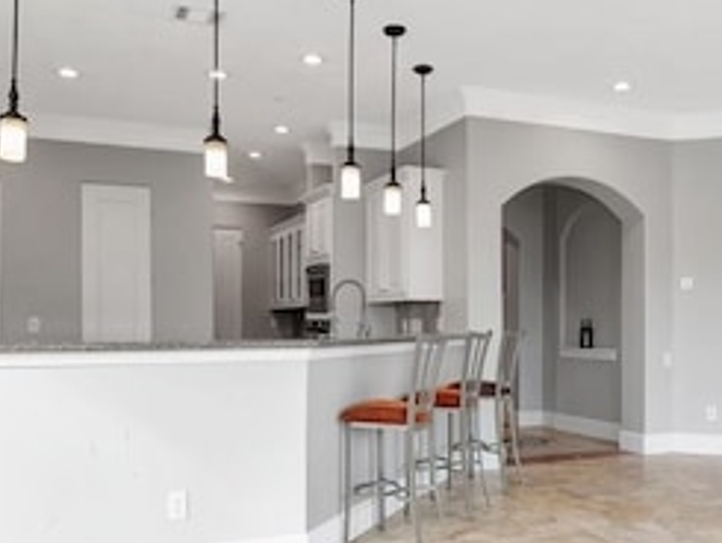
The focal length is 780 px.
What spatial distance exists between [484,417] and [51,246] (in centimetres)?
417

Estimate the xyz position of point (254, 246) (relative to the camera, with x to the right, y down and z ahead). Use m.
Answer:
(-1.43, -0.31, 11.01)

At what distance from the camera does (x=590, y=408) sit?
316 inches

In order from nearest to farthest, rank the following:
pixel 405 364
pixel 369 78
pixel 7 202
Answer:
pixel 405 364 < pixel 369 78 < pixel 7 202

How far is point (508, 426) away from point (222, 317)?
6.08 m

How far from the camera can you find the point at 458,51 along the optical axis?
17.5 ft

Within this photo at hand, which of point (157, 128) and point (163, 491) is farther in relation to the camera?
point (157, 128)

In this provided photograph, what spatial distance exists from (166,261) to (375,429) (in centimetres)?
394

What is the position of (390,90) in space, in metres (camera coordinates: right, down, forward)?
(0.26, -1.40, 6.18)

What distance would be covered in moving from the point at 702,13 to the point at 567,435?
471 cm

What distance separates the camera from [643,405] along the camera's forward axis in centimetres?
667

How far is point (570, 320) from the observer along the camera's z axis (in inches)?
333

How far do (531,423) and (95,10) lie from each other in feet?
20.3

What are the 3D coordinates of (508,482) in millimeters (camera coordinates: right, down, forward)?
(1103, 1568, 5566)

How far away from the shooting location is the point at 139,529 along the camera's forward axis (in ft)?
11.4

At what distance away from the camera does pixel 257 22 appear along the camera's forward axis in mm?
4889

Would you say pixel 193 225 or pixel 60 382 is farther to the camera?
pixel 193 225

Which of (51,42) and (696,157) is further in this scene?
(696,157)

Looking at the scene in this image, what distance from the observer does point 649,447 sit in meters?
6.62

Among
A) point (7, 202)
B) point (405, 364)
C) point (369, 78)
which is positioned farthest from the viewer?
point (7, 202)

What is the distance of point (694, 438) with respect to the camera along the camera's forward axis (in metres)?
6.66

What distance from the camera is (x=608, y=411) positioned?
7781 mm

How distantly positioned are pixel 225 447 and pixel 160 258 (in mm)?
4272
